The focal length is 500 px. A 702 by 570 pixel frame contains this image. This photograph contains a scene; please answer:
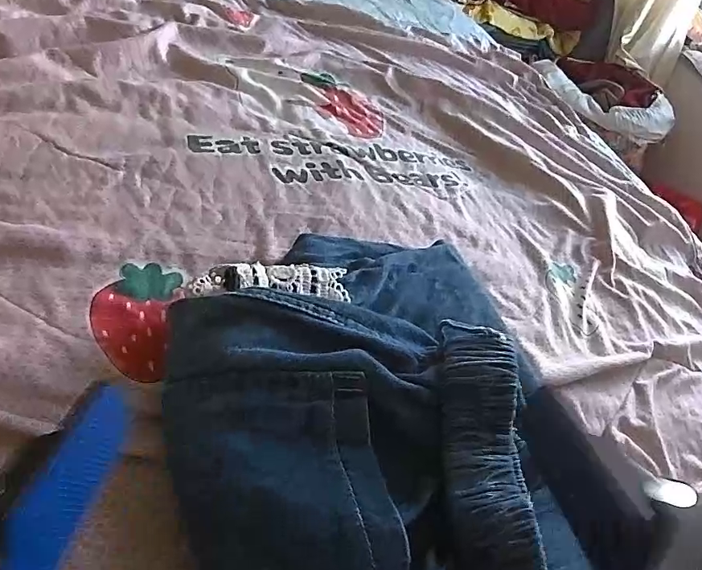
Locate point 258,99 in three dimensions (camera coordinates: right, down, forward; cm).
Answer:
(-7.9, -16.0, 40.0)

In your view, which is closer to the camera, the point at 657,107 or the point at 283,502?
the point at 283,502

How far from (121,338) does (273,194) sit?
150 millimetres

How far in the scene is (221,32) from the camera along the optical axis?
451 millimetres

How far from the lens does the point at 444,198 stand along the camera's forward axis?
40.2 cm

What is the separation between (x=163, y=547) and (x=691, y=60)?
207.9 cm

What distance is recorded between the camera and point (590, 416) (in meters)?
0.284

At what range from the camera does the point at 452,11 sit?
3.322 ft

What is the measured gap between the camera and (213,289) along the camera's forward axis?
0.221 m

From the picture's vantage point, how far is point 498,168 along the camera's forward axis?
47.9 centimetres

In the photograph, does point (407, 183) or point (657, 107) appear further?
point (657, 107)

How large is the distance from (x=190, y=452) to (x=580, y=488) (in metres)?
0.142

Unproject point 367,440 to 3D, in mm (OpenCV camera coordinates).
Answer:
(7, 60, 184)

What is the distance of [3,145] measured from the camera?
0.851ft

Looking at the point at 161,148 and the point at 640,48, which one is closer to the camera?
the point at 161,148

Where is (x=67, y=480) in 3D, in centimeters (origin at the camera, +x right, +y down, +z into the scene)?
(-5.3, 3.8, 7.8)

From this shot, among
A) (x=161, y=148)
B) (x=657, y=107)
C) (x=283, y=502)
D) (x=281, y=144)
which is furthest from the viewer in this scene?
(x=657, y=107)

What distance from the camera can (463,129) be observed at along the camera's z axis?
1.628ft

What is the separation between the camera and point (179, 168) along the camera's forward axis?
1.007ft

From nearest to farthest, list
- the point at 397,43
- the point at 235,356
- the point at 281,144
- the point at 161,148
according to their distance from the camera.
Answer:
1. the point at 235,356
2. the point at 161,148
3. the point at 281,144
4. the point at 397,43

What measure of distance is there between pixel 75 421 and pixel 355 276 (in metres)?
0.184

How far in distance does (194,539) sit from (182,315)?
0.307ft

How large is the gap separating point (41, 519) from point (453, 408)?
0.154 m
